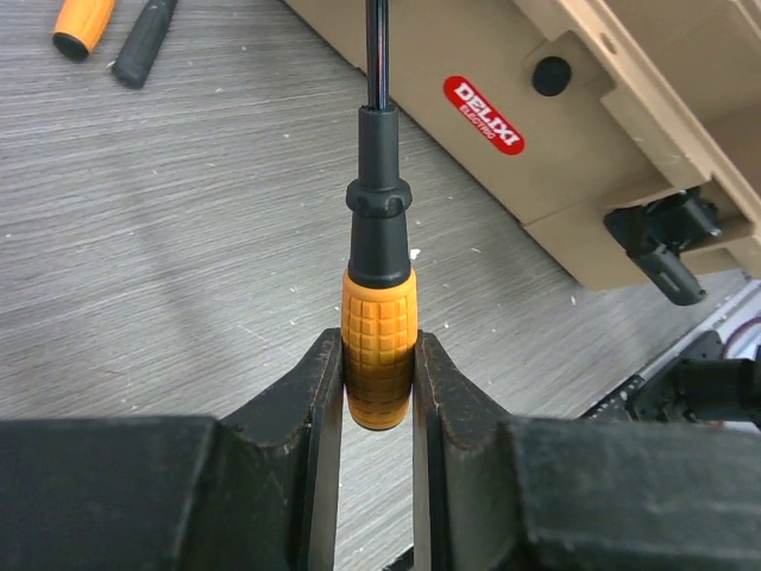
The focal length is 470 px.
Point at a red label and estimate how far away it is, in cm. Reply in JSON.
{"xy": [460, 92], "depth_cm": 33.7}
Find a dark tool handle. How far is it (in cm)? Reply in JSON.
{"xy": [133, 64], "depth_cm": 28.3}
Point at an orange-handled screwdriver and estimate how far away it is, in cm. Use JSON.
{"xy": [83, 23], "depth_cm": 26.5}
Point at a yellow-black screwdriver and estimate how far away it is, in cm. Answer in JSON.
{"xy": [378, 312], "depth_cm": 12.1}
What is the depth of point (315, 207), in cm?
33.6
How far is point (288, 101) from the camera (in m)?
0.34
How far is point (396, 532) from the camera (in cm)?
31.5
